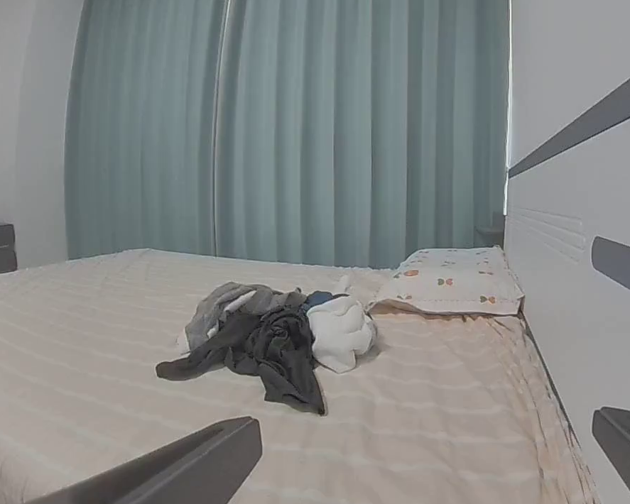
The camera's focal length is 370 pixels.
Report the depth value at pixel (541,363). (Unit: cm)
59.3
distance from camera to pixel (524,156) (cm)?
101.4
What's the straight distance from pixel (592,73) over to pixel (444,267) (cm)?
75.0
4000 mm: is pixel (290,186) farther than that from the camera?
No
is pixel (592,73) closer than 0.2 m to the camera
No
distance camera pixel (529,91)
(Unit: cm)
96.7
